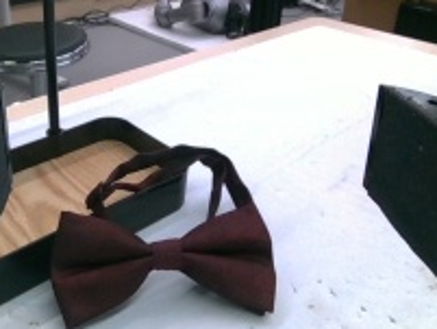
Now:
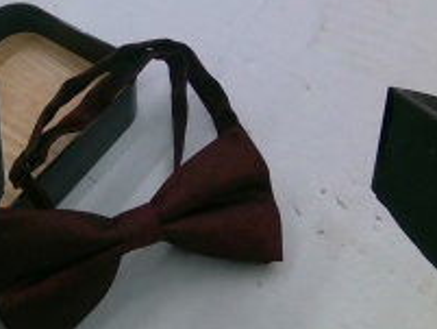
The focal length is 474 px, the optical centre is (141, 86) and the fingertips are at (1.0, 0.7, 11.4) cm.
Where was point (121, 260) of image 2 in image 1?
[148, 275]
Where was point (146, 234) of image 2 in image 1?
[170, 254]
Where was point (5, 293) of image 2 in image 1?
[62, 272]
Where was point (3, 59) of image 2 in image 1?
[95, 152]
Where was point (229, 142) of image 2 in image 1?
[244, 213]
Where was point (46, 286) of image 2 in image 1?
[91, 276]
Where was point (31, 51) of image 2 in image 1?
[116, 151]
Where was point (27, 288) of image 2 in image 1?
[78, 274]
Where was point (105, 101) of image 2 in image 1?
[159, 180]
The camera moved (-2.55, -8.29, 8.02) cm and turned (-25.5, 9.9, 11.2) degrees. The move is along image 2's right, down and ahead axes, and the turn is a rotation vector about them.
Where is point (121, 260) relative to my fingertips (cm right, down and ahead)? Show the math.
Same point in image 1: (148, 275)
Lens distortion: small
With the camera's turn undone = (148, 275) rotated by (25.5, -9.9, -11.2) degrees = (81, 59)
Shift in y = 59 − 260 = -201 px
Pixels from centre = 59 − 86 = -27 px
Depth = (focal length × move down − pixels from centre × move ahead) / shift = (474 × (-8.29) − (-27) × 8.02) / (-201) = (-3929.46 − (-216.54)) / (-201) = -3712.92 / (-201) = 18.5 cm
Right of the camera = (x − centre x) × depth / focal length = (121 − 141) × 18.5 / 474 = -0.8 cm
Down from the camera = (y − centre y) × depth / focal length = (260 − 86) × 18.5 / 474 = 6.8 cm
Offset = (right, down, depth) − fingertips = (-0.8, 6.8, 18.5) − (1.0, 0.7, 11.4) = (-1.8, 6.1, 7.1) cm
Is that point where the fingertips would close? no
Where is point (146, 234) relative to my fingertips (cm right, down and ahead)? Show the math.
Same point in image 1: (170, 254)
Lens distortion: small
With the camera's turn undone = (170, 254) rotated by (25.5, -9.9, -11.2) degrees = (98, 37)
Shift in y = 37 − 234 = -197 px
Pixels from centre = 37 − 86 = -49 px
Depth = (focal length × move down − pixels from centre × move ahead) / shift = (474 × (-8.29) − (-49) × 8.02) / (-197) = (-3929.46 − (-392.98)) / (-197) = -3536.48 / (-197) = 18.0 cm
Right of the camera = (x − centre x) × depth / focal length = (146 − 141) × 18.0 / 474 = 0.2 cm
Down from the camera = (y − centre y) × depth / focal length = (234 − 86) × 18.0 / 474 = 5.6 cm
Offset = (right, down, depth) − fingertips = (0.2, 5.6, 18.0) − (1.0, 0.7, 11.4) = (-0.8, 4.9, 6.6) cm
Is that point where the fingertips would close? no
